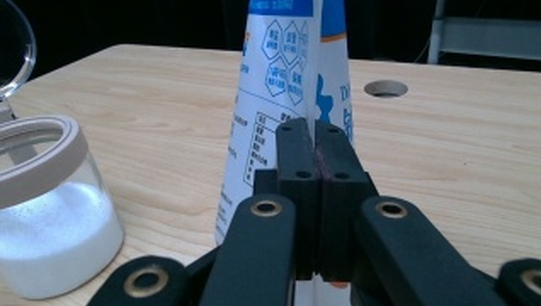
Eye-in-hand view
From the viewpoint of this photo, the jar @ (x=26, y=206) is 7.9 inches away.
From the viewpoint of this photo, point (x=99, y=84) is 21.8 inches away.
From the viewpoint of this photo, point (x=349, y=186) is 3.1 inches away.
